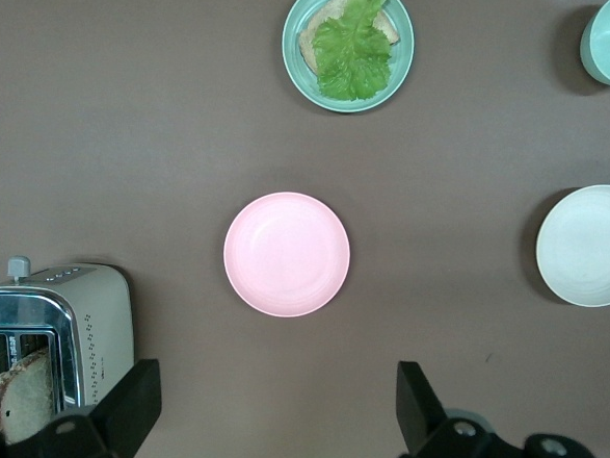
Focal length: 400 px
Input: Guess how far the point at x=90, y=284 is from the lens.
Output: It's roughly 0.563 m from the lens.
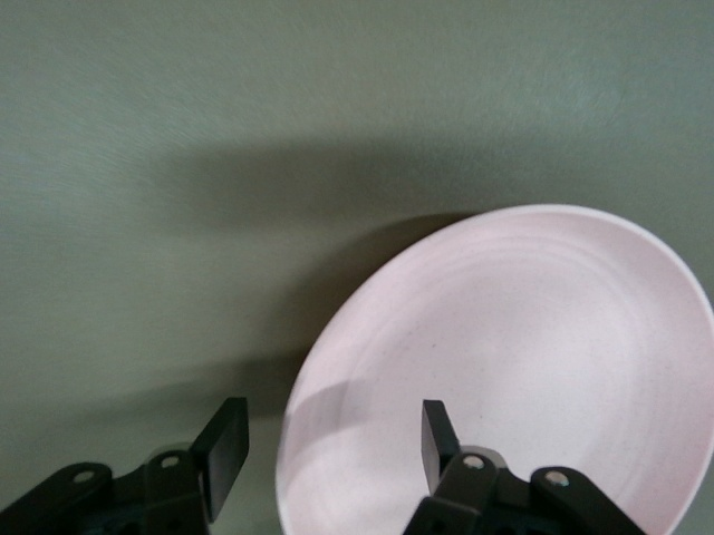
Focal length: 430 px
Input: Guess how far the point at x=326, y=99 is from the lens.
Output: It's roughly 0.161 m from the lens.
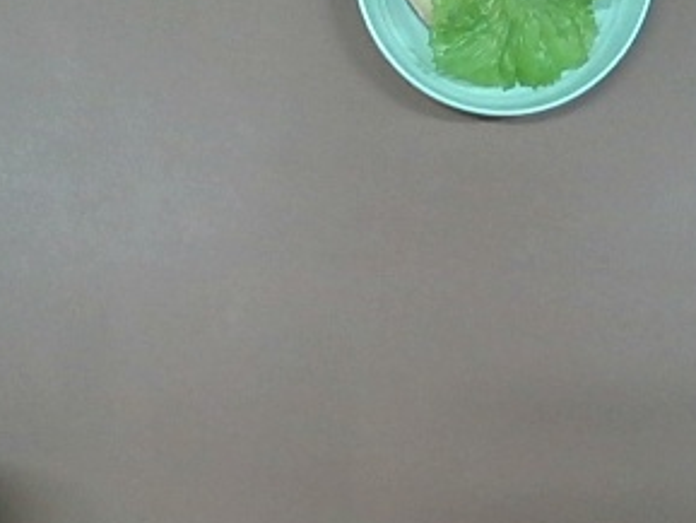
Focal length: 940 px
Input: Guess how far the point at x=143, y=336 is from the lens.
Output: It's roughly 0.659 m from the lens.
